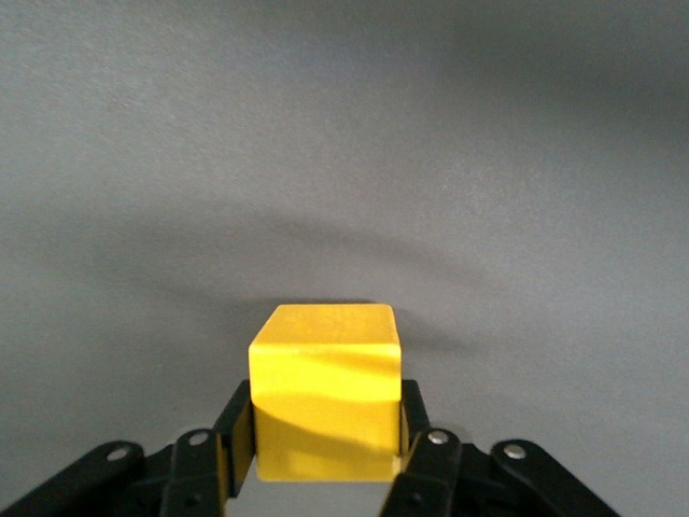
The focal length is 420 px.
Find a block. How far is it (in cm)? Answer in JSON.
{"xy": [323, 404], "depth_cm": 13.2}
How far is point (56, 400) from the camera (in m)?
0.20
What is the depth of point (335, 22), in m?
0.18
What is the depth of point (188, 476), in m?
0.09
